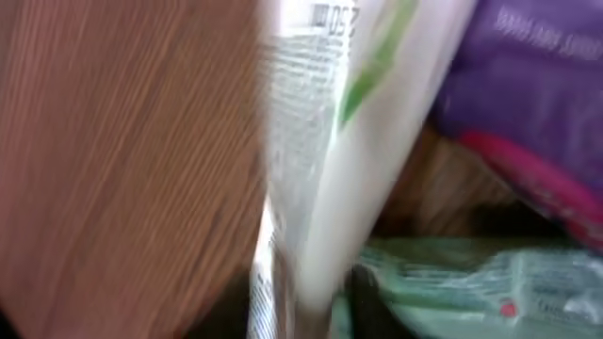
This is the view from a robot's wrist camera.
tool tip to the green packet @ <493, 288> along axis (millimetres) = 10
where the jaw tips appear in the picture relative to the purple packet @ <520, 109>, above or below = below
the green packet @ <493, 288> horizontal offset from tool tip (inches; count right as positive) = 3
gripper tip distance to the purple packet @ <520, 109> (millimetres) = 75
